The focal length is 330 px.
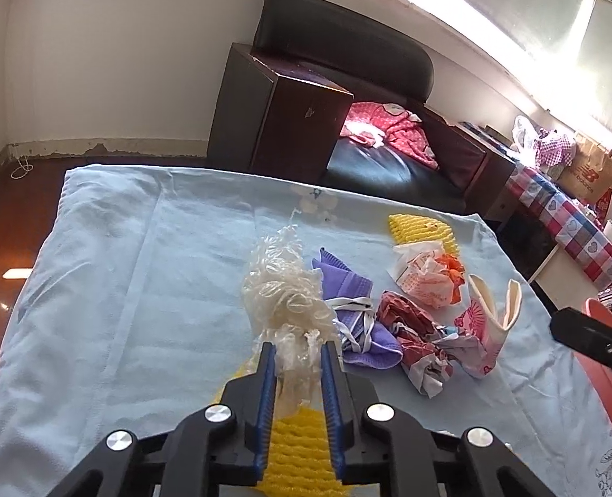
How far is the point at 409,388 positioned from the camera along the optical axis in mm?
198

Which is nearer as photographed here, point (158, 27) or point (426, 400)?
point (426, 400)

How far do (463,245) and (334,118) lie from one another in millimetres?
423

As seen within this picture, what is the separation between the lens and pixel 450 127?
1.050m

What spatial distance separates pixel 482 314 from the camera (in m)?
0.198

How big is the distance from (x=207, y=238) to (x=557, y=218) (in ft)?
5.375

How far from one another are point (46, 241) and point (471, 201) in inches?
44.67

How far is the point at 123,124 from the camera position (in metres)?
1.134

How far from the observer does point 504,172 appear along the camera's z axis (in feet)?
3.157

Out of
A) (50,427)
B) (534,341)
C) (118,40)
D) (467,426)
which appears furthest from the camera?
(118,40)

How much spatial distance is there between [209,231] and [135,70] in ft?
3.799

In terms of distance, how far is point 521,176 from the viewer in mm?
1414

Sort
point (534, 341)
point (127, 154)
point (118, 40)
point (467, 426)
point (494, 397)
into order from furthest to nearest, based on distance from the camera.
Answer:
point (127, 154)
point (118, 40)
point (534, 341)
point (494, 397)
point (467, 426)

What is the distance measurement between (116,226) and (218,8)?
115.3 centimetres

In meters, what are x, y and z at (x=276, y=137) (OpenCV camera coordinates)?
(-0.063, -0.238, 0.666)

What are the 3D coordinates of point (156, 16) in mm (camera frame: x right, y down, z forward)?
(-532, -864, 872)

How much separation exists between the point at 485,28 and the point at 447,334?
186.1 cm

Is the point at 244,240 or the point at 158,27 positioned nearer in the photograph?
the point at 244,240

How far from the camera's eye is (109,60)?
0.919m

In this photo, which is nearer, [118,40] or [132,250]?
[132,250]

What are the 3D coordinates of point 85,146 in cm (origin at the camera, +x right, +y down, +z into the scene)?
(-93.8, -45.7, 111.2)

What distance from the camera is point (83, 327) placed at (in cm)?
14.9

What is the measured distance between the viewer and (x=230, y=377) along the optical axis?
0.540 ft
